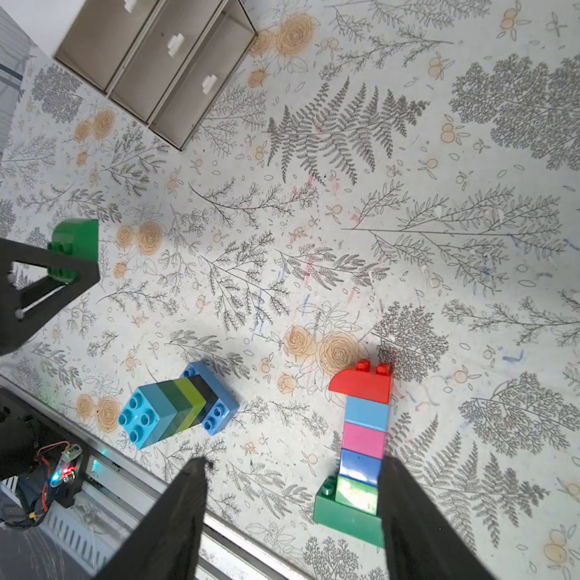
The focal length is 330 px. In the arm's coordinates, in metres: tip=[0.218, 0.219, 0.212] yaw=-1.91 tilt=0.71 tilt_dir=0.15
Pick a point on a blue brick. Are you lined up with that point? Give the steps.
Blue brick: pixel (366, 413)
Going straight down, the gripper lands at: (376, 395)
Offset right in the image ~ -0.008 m
Offset up in the image ~ -0.013 m
Image right, in the arm's axes = (cos(yaw), sin(yaw)) = (cos(-1.91), sin(-1.91)) = (-0.333, -0.943)
Image up, in the arm's axes = (-sin(yaw), cos(yaw)) = (0.943, -0.333)
Move = offset right * image right + offset up * image up = -0.008 * (-0.333, -0.943) + (-0.013) * (0.943, -0.333) = (-0.010, 0.012) m
Goal = tip + move = (0.218, 0.219) + (-0.010, 0.012) = (0.208, 0.231) m
Length of the move = sqrt((-0.010)**2 + 0.012**2) = 0.016 m
Lined up (within 0.02 m)? 0.016 < 0.02, so yes
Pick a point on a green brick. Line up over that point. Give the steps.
Green brick: pixel (337, 516)
Going straight down, the gripper lands at: (376, 395)
Offset right in the image ~ -0.033 m
Offset up in the image ~ -0.087 m
Image right, in the arm's axes = (cos(yaw), sin(yaw)) = (cos(-1.91), sin(-1.91)) = (-0.333, -0.943)
Image up, in the arm's axes = (-sin(yaw), cos(yaw)) = (0.943, -0.333)
Move = offset right * image right + offset up * image up = -0.033 * (-0.333, -0.943) + (-0.087) * (0.943, -0.333) = (-0.071, 0.060) m
Goal = tip + move = (0.218, 0.219) + (-0.071, 0.060) = (0.147, 0.279) m
Length of the move = sqrt((-0.071)**2 + 0.060**2) = 0.093 m
Lined up already (within 0.02 m)? 0.093 >= 0.02, so no
